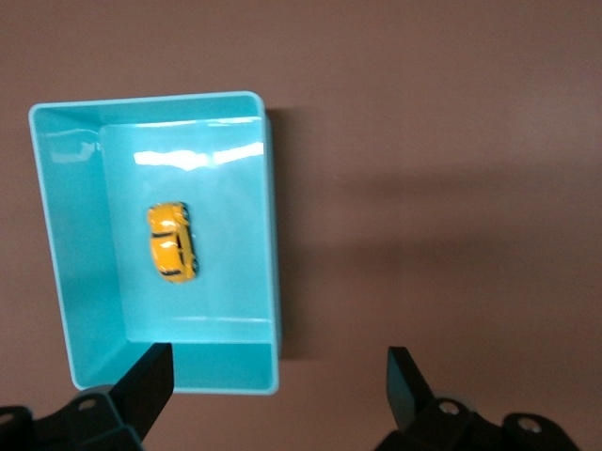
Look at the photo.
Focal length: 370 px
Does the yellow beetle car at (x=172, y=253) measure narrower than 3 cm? no
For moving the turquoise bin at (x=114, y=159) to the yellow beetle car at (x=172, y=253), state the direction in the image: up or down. down
